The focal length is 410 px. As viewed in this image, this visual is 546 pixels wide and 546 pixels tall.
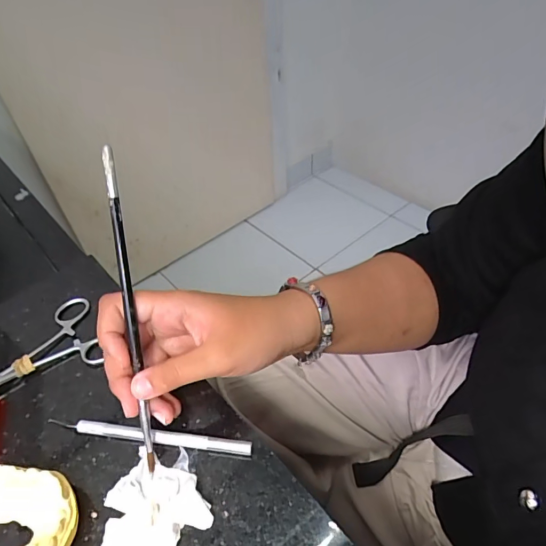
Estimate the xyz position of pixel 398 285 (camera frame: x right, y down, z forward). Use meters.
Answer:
(0.098, 0.010, 0.328)

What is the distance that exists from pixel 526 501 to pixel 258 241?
4.312ft

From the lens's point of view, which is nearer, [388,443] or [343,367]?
[343,367]

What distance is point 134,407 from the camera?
0.758 ft

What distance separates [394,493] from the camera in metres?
0.404

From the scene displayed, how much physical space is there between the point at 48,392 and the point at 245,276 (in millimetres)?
1194

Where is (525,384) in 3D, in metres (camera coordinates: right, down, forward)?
(0.137, 0.061, 0.227)

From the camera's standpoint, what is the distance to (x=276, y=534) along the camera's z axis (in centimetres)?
21.1

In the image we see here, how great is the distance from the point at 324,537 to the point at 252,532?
3.9cm

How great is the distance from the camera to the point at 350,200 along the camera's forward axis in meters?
1.666

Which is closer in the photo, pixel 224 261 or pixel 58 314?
pixel 58 314

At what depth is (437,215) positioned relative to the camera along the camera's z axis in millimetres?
595

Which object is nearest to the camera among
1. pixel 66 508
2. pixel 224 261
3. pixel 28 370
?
pixel 66 508

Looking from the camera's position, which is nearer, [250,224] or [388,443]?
[388,443]

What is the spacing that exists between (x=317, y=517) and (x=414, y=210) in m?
1.590

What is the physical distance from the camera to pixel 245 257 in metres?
1.479

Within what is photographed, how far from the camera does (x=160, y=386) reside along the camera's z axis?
22.3cm

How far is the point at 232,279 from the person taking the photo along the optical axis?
1.462m

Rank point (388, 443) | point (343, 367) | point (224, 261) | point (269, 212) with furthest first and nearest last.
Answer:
point (269, 212) > point (224, 261) > point (388, 443) > point (343, 367)

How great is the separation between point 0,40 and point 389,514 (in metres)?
1.053

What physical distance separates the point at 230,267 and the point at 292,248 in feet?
0.772

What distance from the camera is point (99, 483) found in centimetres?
23.2

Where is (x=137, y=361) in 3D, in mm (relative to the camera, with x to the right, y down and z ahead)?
(-79, 51, 230)
